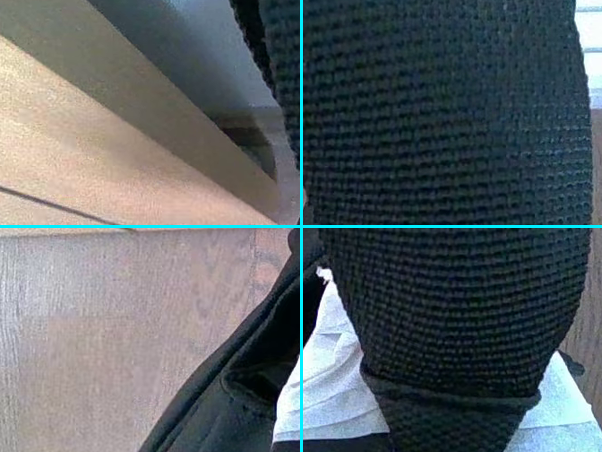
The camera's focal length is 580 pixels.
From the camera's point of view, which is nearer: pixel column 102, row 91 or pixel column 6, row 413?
pixel column 102, row 91

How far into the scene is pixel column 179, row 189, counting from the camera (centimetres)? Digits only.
44.1

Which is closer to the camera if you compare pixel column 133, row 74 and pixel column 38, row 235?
pixel column 133, row 74

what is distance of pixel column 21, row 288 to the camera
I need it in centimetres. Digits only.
64.5

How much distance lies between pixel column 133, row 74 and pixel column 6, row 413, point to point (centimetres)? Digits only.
46.8

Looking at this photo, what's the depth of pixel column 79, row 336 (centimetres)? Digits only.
62.5

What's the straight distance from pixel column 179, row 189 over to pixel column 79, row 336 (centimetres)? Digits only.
27.1

